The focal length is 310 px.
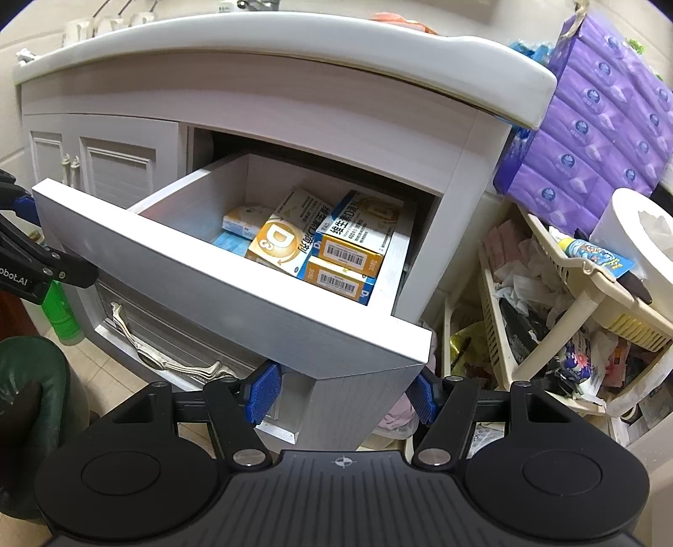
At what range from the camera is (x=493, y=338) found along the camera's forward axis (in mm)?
457

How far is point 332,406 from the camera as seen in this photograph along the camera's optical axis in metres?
0.124

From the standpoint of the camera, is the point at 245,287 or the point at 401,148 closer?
the point at 245,287

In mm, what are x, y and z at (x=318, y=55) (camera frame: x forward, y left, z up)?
(195, 16, 185)

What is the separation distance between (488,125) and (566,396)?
0.391 metres

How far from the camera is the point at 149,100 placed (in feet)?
0.882

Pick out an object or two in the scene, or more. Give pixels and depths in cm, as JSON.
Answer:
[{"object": "cluttered beige rack", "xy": [568, 320], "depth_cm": 28.0}, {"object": "grey drawer", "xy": [236, 286], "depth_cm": 9.9}]

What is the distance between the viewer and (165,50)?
21.6cm

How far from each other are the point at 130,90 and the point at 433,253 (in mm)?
406

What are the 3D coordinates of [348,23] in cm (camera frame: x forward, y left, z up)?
(17.3, -0.8, 20.2)

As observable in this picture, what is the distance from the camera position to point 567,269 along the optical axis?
12.24 inches

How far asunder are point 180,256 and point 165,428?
0.211 ft

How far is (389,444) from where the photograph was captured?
2.200 ft

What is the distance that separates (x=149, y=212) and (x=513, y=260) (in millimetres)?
562

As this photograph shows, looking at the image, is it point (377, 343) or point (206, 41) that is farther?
point (206, 41)

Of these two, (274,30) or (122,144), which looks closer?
(274,30)

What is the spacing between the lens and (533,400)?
0.075m

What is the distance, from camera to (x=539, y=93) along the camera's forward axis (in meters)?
0.158
